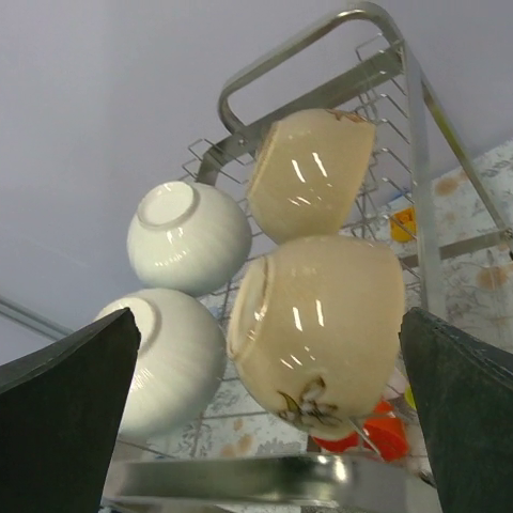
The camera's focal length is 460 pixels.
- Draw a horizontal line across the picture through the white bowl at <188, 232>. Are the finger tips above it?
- no
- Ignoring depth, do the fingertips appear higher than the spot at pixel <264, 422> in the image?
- yes
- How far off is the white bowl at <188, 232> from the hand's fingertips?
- 245 millimetres
